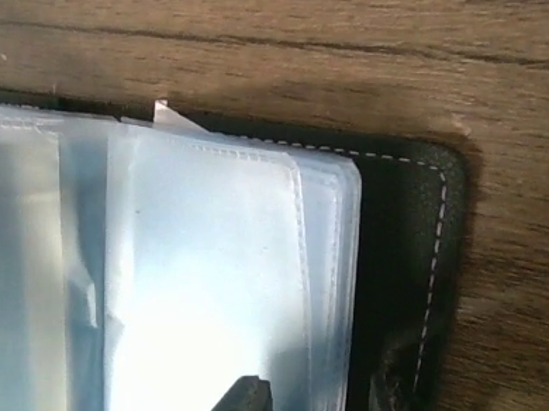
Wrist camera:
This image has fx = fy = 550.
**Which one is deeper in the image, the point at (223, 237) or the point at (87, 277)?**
the point at (87, 277)

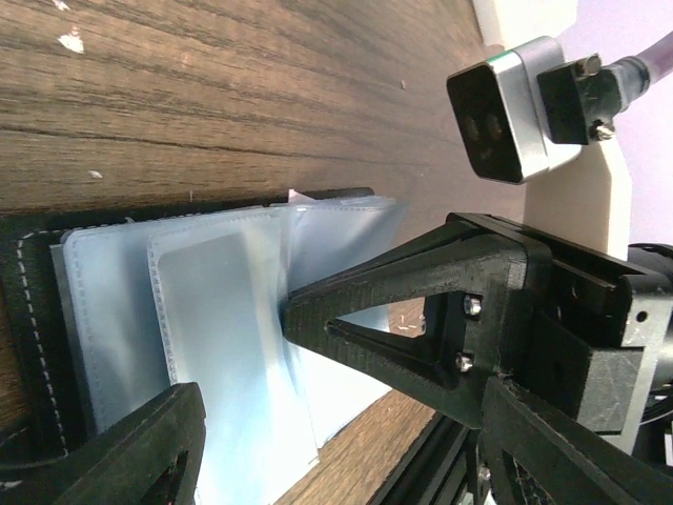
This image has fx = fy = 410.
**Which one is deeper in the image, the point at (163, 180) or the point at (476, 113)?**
the point at (476, 113)

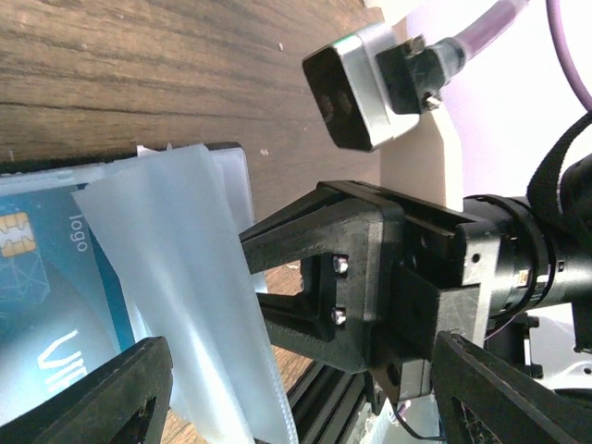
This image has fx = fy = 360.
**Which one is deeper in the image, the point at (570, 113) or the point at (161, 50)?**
the point at (570, 113)

